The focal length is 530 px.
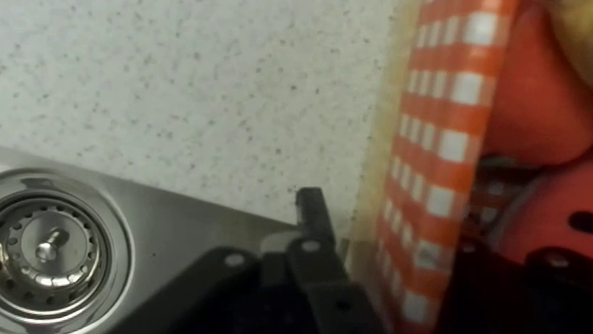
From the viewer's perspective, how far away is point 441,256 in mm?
116

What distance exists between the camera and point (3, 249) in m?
0.366

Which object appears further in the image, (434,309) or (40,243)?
(40,243)

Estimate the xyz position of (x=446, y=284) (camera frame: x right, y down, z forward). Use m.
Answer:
(0.032, 0.025, 0.118)

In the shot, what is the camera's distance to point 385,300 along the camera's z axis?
0.440ft

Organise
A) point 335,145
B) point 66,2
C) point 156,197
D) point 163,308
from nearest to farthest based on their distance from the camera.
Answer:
1. point 163,308
2. point 66,2
3. point 335,145
4. point 156,197

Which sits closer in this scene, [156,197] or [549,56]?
[549,56]

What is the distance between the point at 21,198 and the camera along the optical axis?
35.4 centimetres

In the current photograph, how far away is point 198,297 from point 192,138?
0.096 m

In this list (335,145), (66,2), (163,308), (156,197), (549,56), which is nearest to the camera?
(163,308)

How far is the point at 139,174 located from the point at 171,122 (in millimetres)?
23

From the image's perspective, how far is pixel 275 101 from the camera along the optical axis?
0.195 metres

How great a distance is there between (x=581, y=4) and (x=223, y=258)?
0.091 m

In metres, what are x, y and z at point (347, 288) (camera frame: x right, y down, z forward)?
(0.010, 0.023, 0.104)

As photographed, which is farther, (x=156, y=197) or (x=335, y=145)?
(x=156, y=197)

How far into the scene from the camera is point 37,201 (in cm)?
36.1

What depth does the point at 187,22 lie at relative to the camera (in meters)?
0.183

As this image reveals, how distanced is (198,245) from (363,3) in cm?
23.1

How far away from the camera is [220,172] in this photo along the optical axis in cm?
19.8

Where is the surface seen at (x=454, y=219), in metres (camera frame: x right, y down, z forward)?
(0.032, 0.011, 0.113)

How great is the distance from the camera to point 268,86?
0.193 meters

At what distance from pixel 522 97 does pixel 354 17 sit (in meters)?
0.078

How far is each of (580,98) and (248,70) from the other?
4.12 inches
